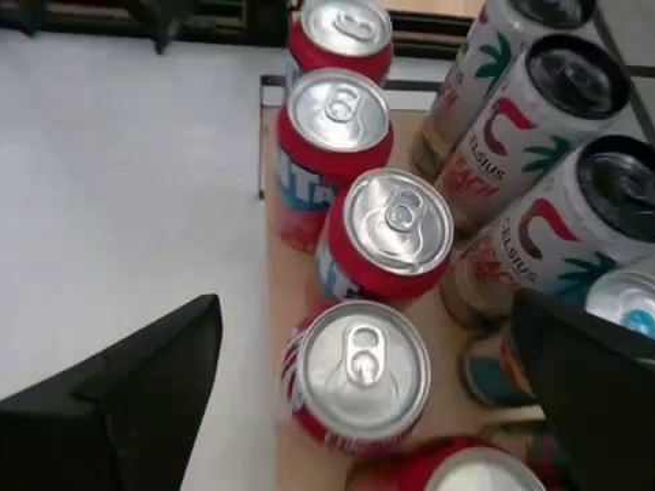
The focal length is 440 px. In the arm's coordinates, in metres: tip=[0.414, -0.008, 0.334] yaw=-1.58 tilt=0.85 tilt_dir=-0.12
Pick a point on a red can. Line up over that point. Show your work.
Red can: at (475, 469)
Going straight down, the gripper lands at: (322, 378)
Gap right in the image ≈ 0.057 m
Gap up in the image ≈ -0.033 m
Image right, in the arm's axes = (cos(yaw), sin(yaw)) = (cos(-1.58), sin(-1.58)) = (-0.009, -1.000)
Image up, in the arm's axes = (-sin(yaw), cos(yaw)) = (1.000, -0.009)
Move = gap right × image right + gap up × image up = 0.057 × (-0.009, -1.000) + (-0.033) × (1.000, -0.009) = (-0.034, -0.057) m
Goal = tip + move = (0.414, -0.008) + (-0.034, -0.057) = (0.380, -0.065) m
Distance to move = √((-0.034)² + (-0.057)²) = 0.066 m
Lined up to begin with (within 0.02 m)? 0.066 ≥ 0.02, so no
